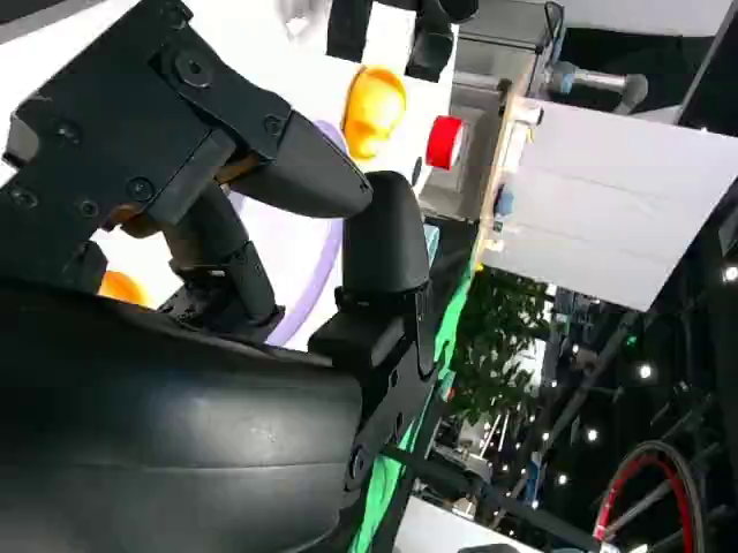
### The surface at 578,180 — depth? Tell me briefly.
Looking through the camera, the surface at 578,180 is about 219.4 centimetres away.

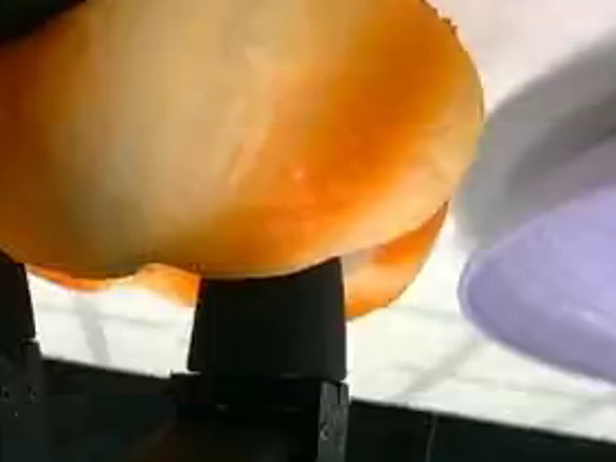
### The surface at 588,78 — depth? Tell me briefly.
Looking through the camera, the surface at 588,78 is about 18.5 centimetres away.

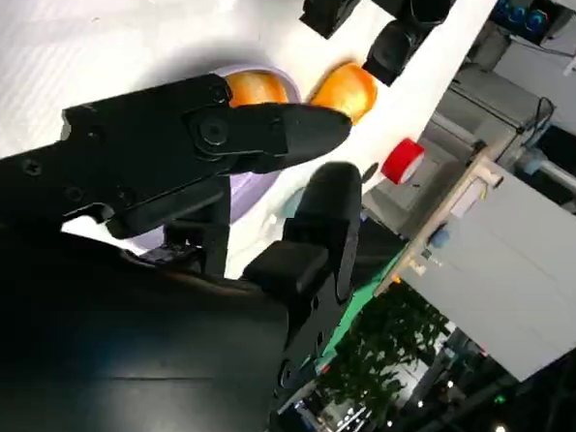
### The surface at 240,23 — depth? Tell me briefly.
Looking through the camera, the surface at 240,23 is about 27.6 centimetres away.

